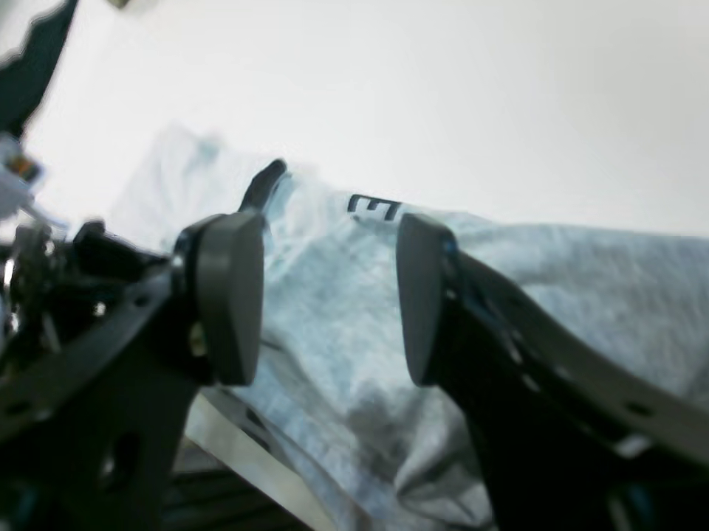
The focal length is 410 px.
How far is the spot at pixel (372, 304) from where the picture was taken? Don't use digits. two hundred forty-five millimetres
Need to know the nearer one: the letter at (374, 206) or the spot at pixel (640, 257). the spot at pixel (640, 257)
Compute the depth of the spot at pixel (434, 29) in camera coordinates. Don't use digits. three hundred six millimetres
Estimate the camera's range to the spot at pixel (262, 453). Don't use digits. two hundred fifty-four millimetres
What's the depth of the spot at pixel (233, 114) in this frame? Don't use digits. three hundred seventy-four millimetres
